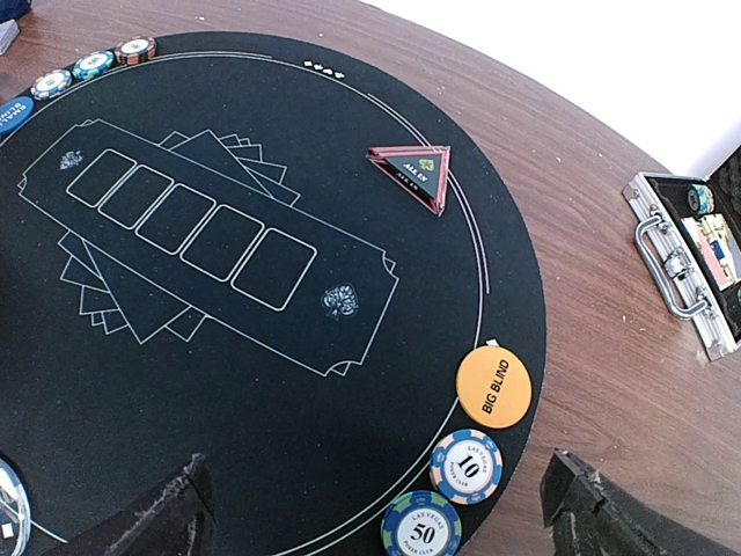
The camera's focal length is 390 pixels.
1. how far from the orange disc are the gripper tips right now
I'd put it at 0.134 meters.
2. Shift needed to aim at the red triangle marker, excluding any forward motion?
0.028 meters to the right and 0.047 meters up, then it's aligned.
3. Estimate how much forward motion is left before the fingertips draw level with the red triangle marker.
Roughly 0.221 meters ahead of the tips.
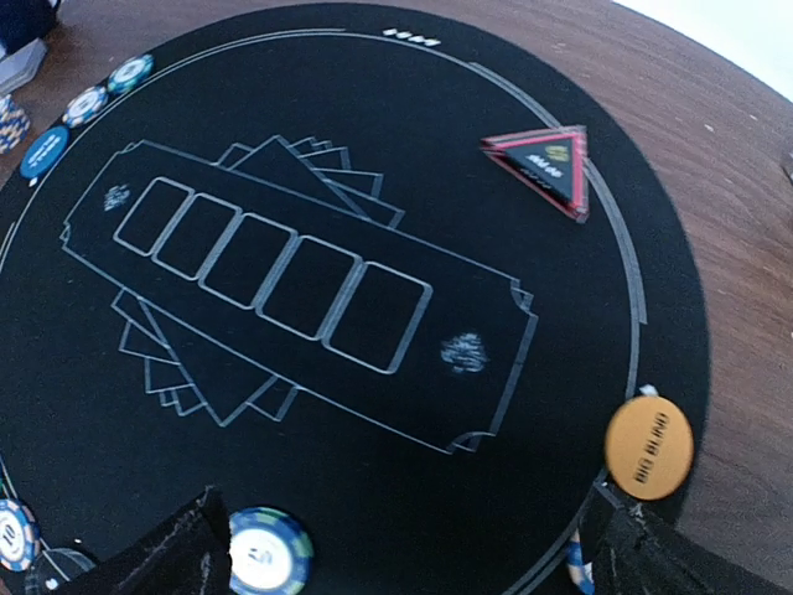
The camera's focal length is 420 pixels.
4. how far from the blue-white chip located at (270,552) are the gripper tips right now
I'd put it at 0.088 meters.
